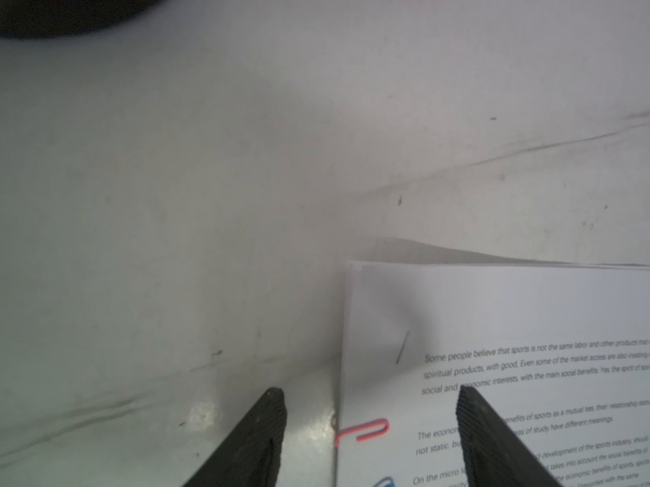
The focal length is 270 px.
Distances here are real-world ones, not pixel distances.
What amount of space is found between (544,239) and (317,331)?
10.6 centimetres

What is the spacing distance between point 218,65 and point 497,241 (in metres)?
0.118

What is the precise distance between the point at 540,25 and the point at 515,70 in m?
0.022

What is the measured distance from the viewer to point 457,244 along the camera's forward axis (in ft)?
0.342

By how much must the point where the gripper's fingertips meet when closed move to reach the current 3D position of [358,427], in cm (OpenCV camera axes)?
(-0.1, 1.5, 0.9)

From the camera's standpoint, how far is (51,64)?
8.6 cm

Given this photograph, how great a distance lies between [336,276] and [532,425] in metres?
0.116

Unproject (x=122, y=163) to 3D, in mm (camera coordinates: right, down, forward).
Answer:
(-58, -22, 89)

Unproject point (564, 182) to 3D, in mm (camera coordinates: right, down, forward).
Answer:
(108, -26, 109)

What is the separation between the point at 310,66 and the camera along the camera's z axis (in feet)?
0.307

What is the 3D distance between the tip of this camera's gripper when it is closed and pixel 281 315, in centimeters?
3.9

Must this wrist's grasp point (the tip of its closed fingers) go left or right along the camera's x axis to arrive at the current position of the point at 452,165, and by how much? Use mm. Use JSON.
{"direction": "right", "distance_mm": 37}

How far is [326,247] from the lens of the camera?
0.322ft

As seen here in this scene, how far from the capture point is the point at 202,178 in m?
0.092

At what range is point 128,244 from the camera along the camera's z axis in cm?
9.1

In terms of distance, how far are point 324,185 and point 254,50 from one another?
4.5 cm

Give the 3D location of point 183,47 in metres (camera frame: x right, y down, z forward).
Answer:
(-0.041, -0.055, 0.089)

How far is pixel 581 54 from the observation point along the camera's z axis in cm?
10.6

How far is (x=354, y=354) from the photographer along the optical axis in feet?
0.331

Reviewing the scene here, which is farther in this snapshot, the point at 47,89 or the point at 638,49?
the point at 638,49

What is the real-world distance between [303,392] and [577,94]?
164 millimetres

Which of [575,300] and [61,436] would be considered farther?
[575,300]

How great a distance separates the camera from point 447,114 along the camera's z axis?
100 millimetres

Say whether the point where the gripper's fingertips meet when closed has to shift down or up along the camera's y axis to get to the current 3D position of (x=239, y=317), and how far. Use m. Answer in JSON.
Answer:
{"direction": "up", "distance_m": 0.028}
